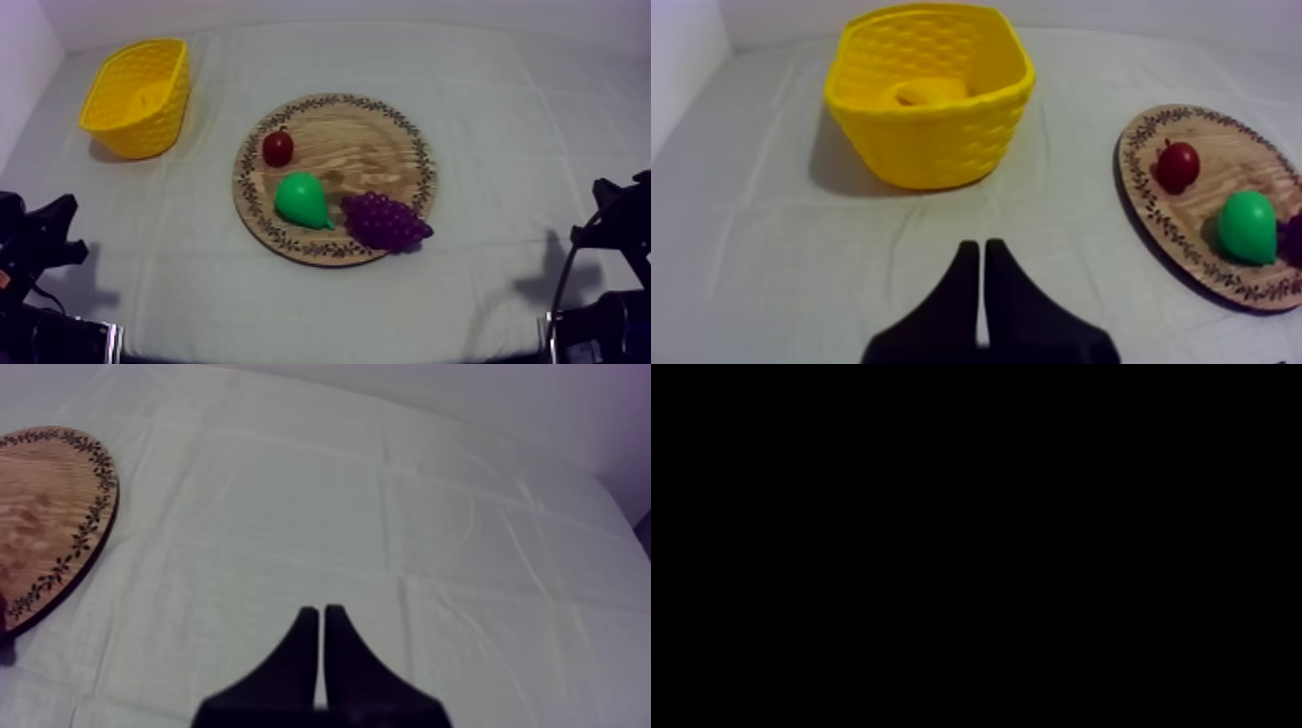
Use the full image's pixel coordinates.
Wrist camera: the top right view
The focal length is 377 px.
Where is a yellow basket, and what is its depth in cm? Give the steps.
Location: (941, 155)
Opposite edges: (824, 96), (1030, 96)
Apparent size = 1030 - 824 = 206 px
Physical size ≈ 18.2 cm
Distance = focal length · physical size / apparent size = 377 · 18.2 / 206 = 33.3 cm
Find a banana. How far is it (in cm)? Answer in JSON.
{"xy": [926, 91], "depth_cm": 49.5}
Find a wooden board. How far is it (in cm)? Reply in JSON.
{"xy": [1228, 155], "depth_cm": 43.7}
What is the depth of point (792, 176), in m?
0.396
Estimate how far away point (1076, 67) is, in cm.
58.9
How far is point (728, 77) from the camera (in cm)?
56.5
